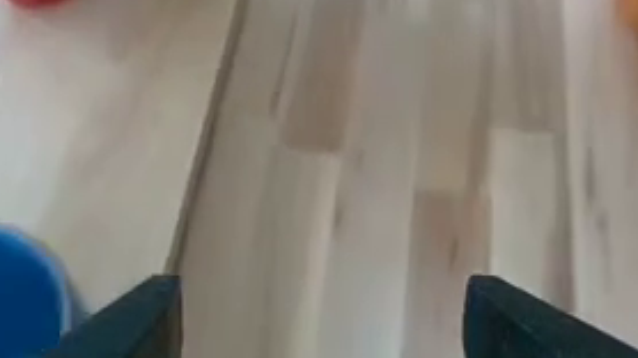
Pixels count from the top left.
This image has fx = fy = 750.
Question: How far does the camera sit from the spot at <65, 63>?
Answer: approx. 43.1 cm

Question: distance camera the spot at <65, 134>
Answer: approx. 40.3 cm

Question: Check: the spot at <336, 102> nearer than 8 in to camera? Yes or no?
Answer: no

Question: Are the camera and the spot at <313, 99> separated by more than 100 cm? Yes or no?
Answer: no

